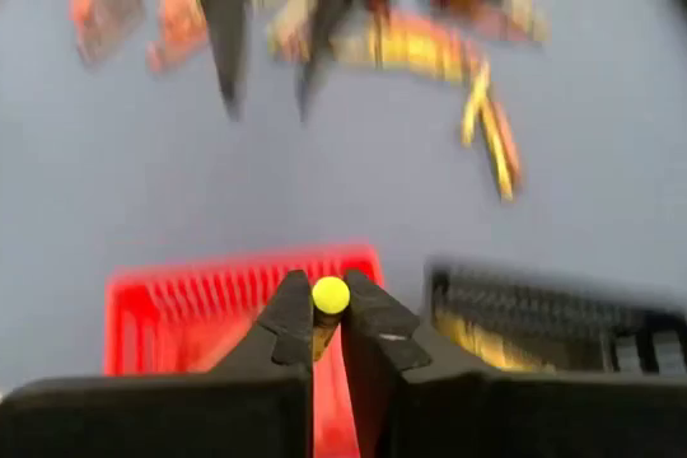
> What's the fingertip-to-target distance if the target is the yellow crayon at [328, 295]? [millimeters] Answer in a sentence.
That's about 20 mm.
